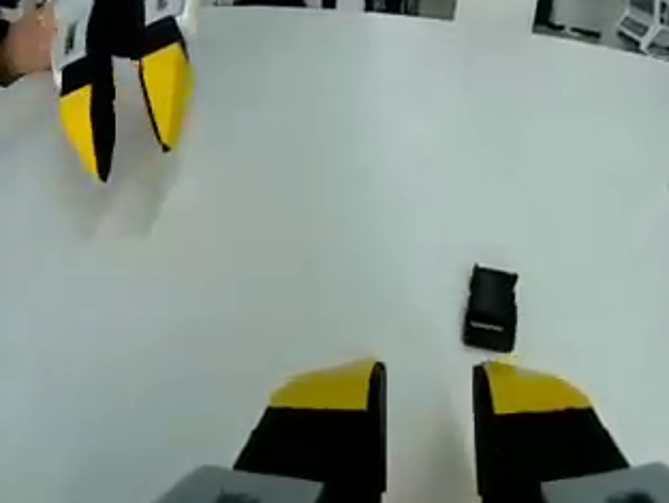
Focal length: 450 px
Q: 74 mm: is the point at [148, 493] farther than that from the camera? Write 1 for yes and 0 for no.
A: 1
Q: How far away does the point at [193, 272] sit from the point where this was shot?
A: 195 mm
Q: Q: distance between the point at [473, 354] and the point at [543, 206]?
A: 120 mm
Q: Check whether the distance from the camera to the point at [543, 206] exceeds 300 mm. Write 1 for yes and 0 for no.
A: 0
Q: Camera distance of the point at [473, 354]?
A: 166 mm
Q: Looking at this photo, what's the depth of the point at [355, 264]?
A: 204 mm
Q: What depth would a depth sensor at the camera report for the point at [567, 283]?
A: 193 mm
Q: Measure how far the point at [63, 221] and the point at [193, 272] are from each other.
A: 91 mm
